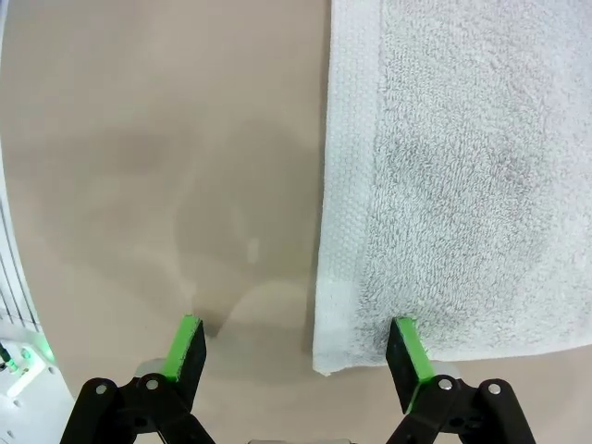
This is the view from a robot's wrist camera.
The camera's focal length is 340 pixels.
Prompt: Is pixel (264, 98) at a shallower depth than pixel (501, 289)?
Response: Yep

